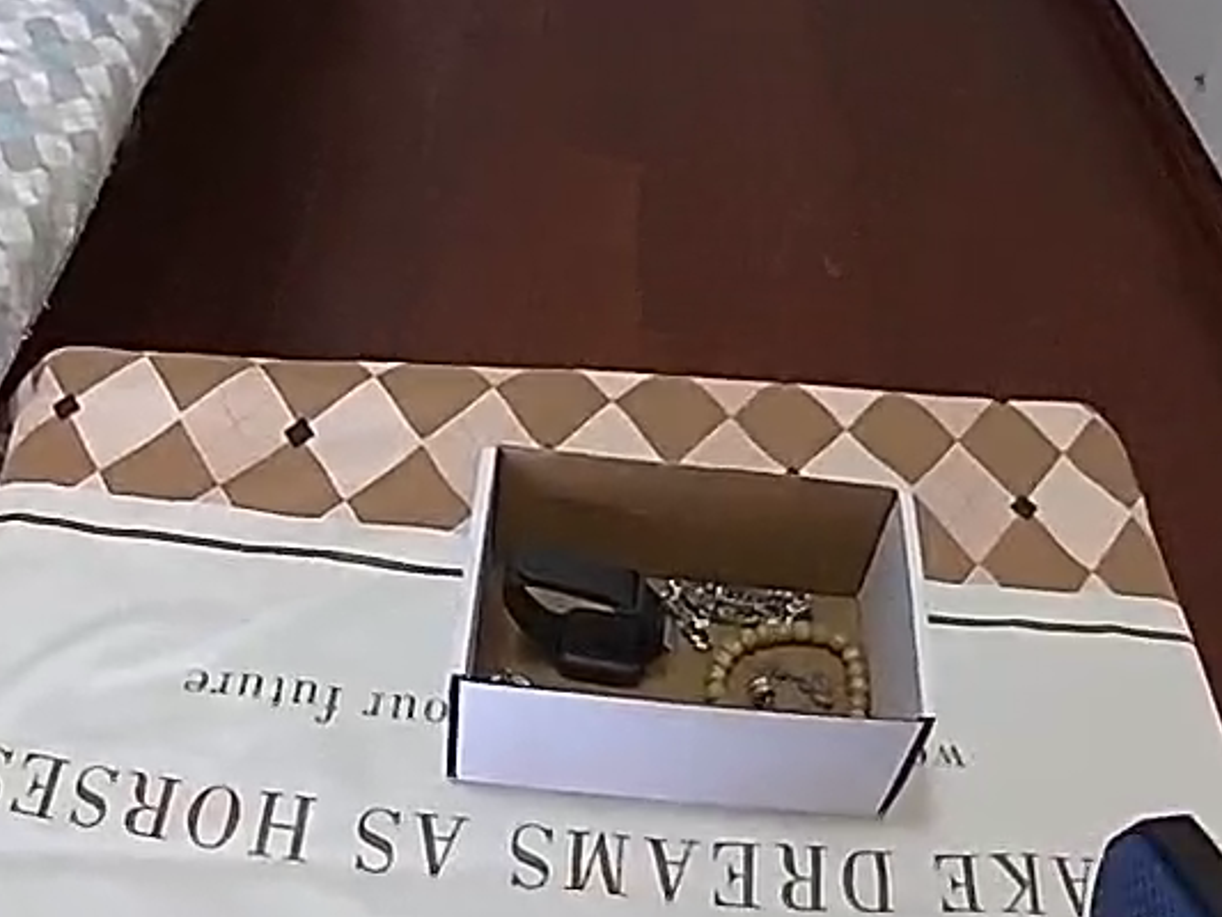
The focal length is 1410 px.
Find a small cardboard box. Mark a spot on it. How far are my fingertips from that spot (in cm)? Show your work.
Where the fingertips would meet: at (504, 781), depth ≈ 13.1 cm
Small cardboard box: at (528, 725), depth ≈ 51.8 cm
Ahead = object depth − fingertip depth = 51.8 − 13.1 = 38.7 cm
Right of the fingertips ≈ 0.8 cm
Down from the fingertips ≈ 8.1 cm
Distance = √(ahead² + right² + down²) = √(38.7² + 0.8² + 8.1²) = 39.5 cm
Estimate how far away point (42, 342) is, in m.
1.38
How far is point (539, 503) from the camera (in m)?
0.61
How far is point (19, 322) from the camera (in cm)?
80.2
